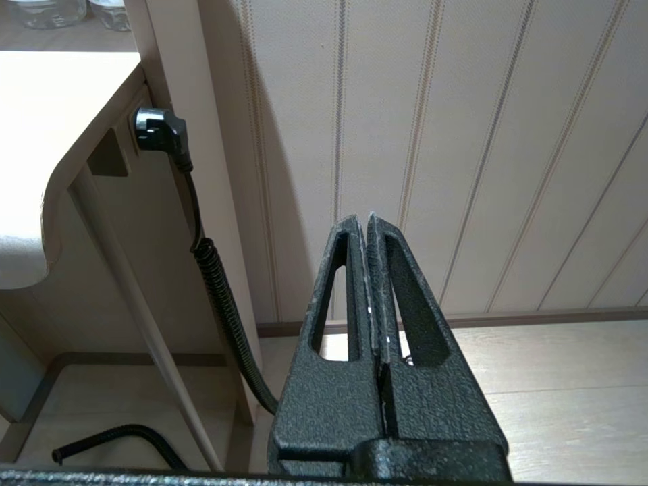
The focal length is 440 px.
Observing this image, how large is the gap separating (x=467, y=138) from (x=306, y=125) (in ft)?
0.77

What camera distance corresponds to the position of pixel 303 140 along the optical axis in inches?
24.08

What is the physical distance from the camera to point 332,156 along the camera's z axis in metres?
0.64

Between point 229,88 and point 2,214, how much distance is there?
357 millimetres

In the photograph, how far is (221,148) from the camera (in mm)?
590

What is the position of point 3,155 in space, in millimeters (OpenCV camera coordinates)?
(-197, -54, 266)

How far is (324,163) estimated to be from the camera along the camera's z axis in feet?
2.11

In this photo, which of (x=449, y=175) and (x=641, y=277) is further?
(x=641, y=277)

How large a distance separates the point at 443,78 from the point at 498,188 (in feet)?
0.77

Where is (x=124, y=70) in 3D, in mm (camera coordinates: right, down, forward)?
(-159, -138, 347)

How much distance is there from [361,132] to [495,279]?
1.548 ft

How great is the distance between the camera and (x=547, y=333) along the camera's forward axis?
101.7 centimetres

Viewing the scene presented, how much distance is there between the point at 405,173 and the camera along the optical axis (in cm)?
66.7

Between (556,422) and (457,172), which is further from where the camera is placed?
(556,422)

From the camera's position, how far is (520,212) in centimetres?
74.8

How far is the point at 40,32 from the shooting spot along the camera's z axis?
0.42 m

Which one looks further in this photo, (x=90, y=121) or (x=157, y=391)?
(x=157, y=391)
